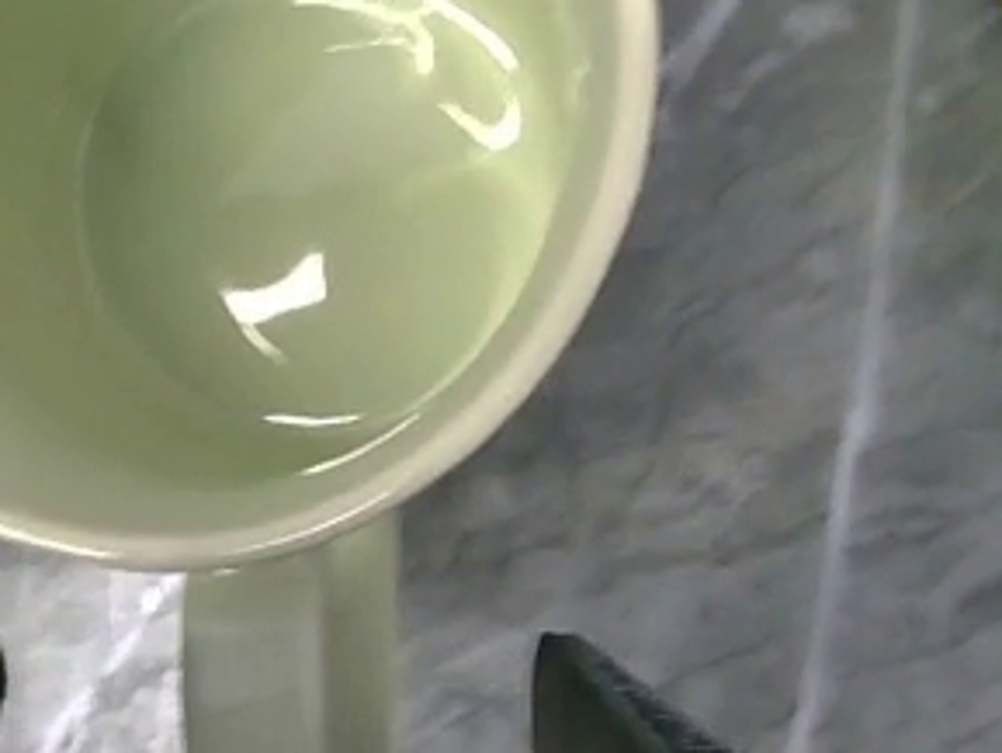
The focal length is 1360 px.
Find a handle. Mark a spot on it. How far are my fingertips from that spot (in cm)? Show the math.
Where the fingertips would meet: pixel (263, 660), depth ≈ 14.9 cm
Handle: pixel (289, 636), depth ≈ 12.8 cm
Ahead = object depth - fingertip depth = 12.8 - 14.9 = -2.1 cm
Right of the fingertips ≈ 0.3 cm
Down from the fingertips ≈ -0.5 cm
Straight-line distance = sqrt(ahead^2 + right^2 + down^2) = sqrt((-2.1)^2 + 0.3^2 + (-0.5)^2) = 2.2 cm
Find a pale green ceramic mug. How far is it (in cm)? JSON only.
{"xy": [171, 19], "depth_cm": 20.1}
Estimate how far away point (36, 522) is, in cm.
12.2
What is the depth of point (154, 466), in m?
0.144
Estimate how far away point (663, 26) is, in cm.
19.3
